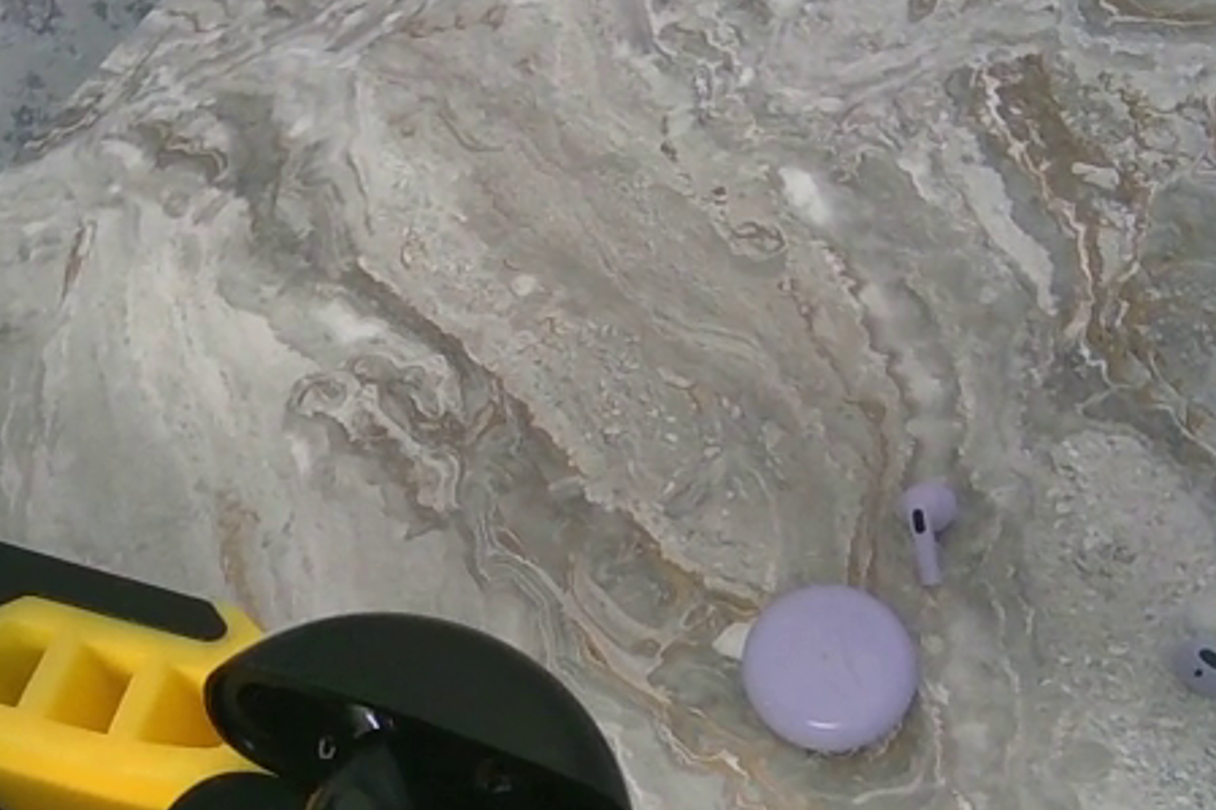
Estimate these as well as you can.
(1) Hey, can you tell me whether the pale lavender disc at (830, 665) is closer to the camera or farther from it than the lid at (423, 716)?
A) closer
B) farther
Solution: B)
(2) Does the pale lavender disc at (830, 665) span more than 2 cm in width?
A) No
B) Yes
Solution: B)
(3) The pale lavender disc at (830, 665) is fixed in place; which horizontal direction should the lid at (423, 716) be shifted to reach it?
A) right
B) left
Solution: A)
